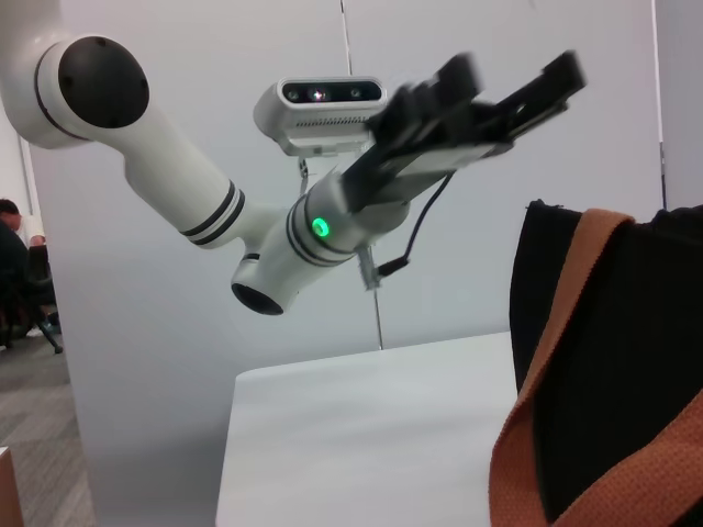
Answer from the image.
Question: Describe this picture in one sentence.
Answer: A white robot arm with a gripper and a mounted camera reaches over a white surface in front of pale panels, with a black item with orange-brown straps on the right and a person sitting in the background on the left.

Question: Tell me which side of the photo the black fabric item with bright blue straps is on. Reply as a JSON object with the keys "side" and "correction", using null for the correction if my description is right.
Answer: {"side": "right", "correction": "The straps are orange-brown, not bright blue."}

Question: Checking: how far is the dark chair at 28,313 from my camera right now, in feet?
Answer: about 12.4 feet

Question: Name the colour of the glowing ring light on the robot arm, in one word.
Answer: Green

